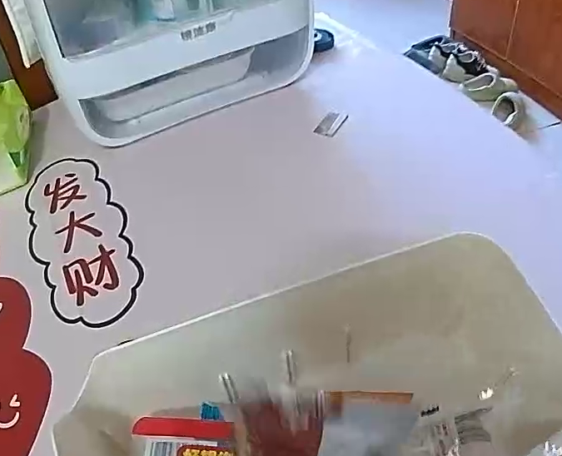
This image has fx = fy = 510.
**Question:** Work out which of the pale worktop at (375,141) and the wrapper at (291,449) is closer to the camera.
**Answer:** The wrapper is nearer the lens.

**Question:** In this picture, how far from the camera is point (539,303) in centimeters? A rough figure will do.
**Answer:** About 23 cm from the camera.

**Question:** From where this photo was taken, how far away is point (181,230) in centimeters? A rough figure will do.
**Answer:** 40 cm, roughly.

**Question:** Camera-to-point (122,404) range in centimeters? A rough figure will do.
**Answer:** Roughly 25 cm from the viewpoint.

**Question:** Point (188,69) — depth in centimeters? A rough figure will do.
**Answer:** I'd say 47 cm.

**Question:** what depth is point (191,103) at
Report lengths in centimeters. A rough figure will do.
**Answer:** Point (191,103) sits about 50 cm away.

